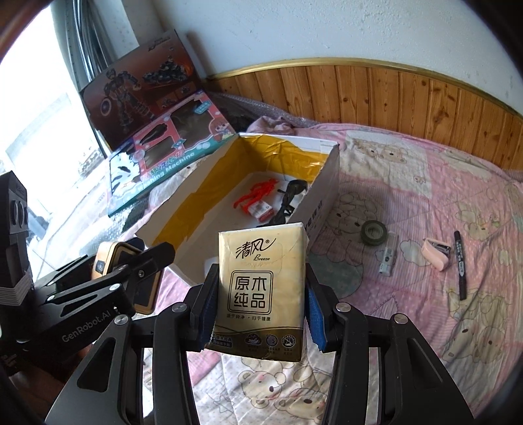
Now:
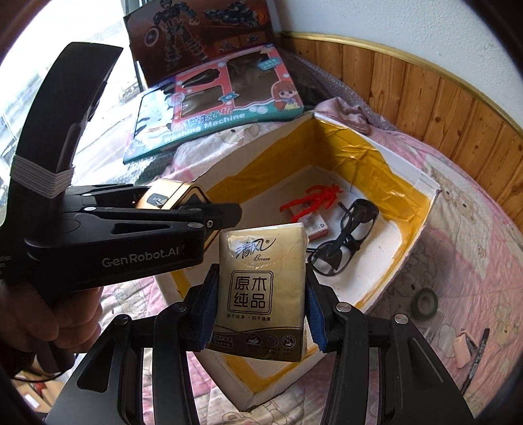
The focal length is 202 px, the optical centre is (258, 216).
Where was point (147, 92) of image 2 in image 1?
[113, 156]
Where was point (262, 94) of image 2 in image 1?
[203, 133]
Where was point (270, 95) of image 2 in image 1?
[209, 132]
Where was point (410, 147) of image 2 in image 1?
[331, 132]
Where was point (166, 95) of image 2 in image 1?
[129, 155]
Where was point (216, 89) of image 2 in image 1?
[168, 140]
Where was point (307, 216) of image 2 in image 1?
[254, 205]
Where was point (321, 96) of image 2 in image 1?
[251, 120]
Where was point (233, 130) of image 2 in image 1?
[188, 167]
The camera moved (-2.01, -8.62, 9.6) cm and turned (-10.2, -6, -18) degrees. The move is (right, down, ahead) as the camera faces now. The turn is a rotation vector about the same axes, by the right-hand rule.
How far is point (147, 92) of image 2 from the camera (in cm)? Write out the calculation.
Match in image 1: (113, 156)
Lens distortion: too large to triangulate
Estimated depth ≈ 49.4 cm
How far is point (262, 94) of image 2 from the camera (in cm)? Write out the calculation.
Match in image 1: (203, 133)
Lens distortion: too large to triangulate
Estimated depth ≈ 42.1 cm
